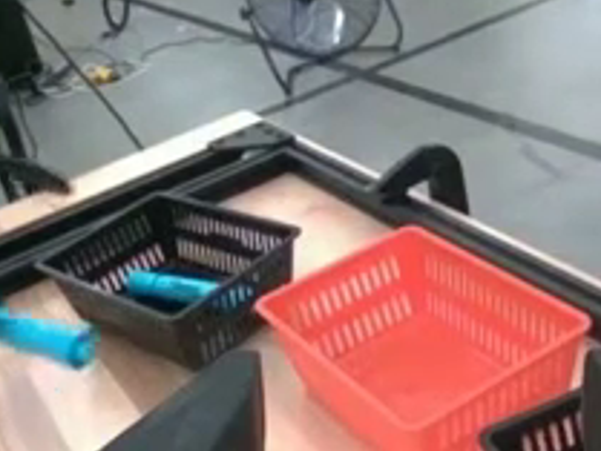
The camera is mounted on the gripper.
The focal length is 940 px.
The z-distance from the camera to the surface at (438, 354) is 52.7 cm.
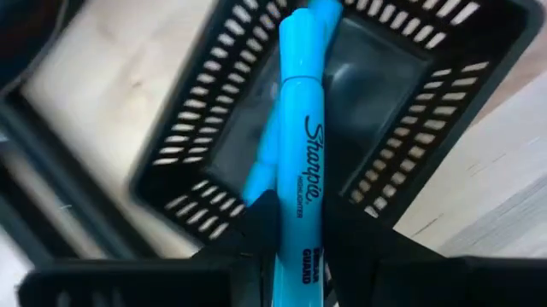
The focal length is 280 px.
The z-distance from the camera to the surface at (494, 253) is 15.7 cm.
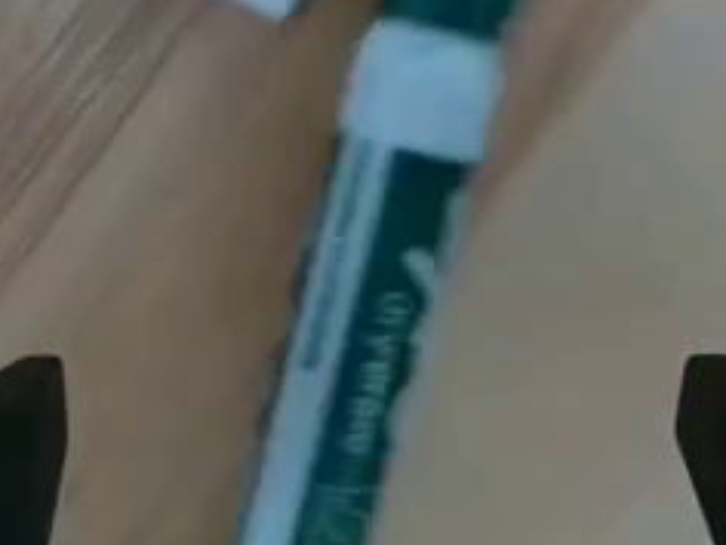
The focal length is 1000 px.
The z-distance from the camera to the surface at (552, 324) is 13.3 cm.
